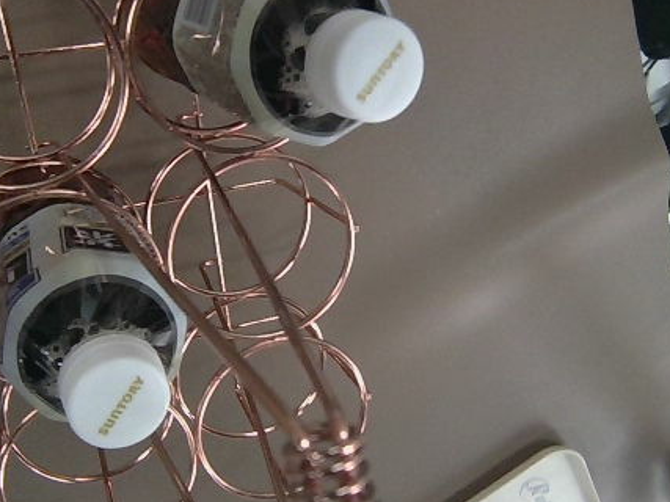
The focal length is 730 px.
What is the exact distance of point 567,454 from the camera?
651 millimetres

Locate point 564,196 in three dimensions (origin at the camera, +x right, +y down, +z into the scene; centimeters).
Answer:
(17.0, -4.0, 55.1)

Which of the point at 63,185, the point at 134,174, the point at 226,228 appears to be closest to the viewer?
the point at 63,185

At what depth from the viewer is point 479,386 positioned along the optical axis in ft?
1.93

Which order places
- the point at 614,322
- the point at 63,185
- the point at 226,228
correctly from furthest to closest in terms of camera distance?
the point at 614,322, the point at 226,228, the point at 63,185

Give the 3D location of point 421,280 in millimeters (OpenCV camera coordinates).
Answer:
(62, 21, 530)

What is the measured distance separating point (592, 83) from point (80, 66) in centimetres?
34.7

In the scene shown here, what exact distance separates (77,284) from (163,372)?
0.142ft

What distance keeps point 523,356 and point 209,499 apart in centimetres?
26.9

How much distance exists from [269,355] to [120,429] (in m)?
0.27

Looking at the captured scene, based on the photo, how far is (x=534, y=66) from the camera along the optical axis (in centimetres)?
50.1

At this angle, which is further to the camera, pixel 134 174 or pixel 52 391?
pixel 134 174

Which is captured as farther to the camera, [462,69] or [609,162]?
[609,162]

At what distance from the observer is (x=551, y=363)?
609 millimetres

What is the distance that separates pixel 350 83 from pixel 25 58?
0.24 meters

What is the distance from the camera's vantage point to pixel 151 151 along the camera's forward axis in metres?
0.42

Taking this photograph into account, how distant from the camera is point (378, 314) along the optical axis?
526 mm

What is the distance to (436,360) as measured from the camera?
561 mm

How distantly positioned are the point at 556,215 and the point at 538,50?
12.6 centimetres

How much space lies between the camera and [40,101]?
1.277 feet

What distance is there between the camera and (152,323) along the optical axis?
25.6cm

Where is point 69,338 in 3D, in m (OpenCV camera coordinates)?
(-0.091, 0.030, 0.247)

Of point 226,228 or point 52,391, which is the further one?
point 226,228
